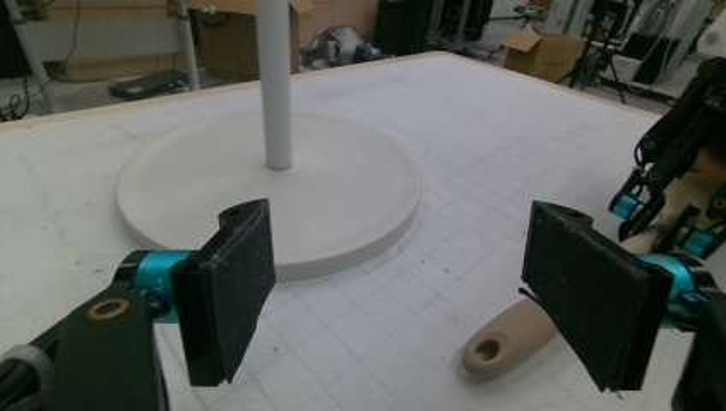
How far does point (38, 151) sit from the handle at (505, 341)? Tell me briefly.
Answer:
Approximately 34.2 centimeters.
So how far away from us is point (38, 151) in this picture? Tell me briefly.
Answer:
I'd estimate 27.7 centimeters.
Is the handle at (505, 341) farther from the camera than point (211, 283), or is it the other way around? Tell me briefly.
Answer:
The handle at (505, 341) sits farther back.
